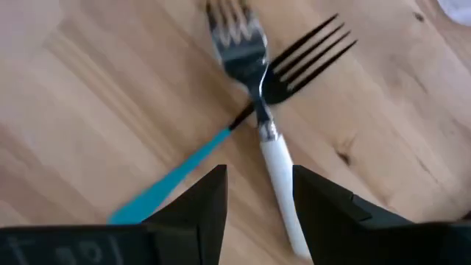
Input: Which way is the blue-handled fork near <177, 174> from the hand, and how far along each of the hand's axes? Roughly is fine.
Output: left by 47 mm, down by 17 mm and forward by 28 mm
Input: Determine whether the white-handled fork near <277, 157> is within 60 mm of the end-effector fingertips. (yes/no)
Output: yes
